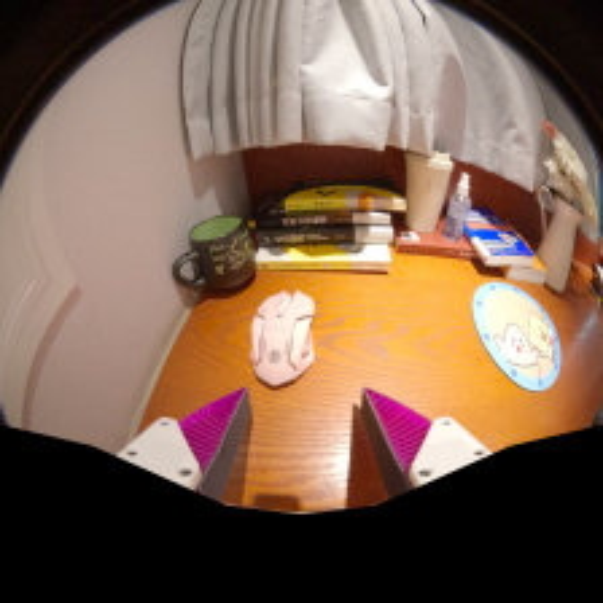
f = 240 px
Is the spot at <216, 448> more in the foreground than the spot at <103, 343>? Answer yes or no.
yes

Would you say the spot at <109, 251> or the spot at <434, 461> is farther from the camera? Tell me briefly.
I'd go with the spot at <109, 251>.

Estimate depth: the spot at <450, 432>. [metres] Tell me briefly.
Looks like 0.082 m.

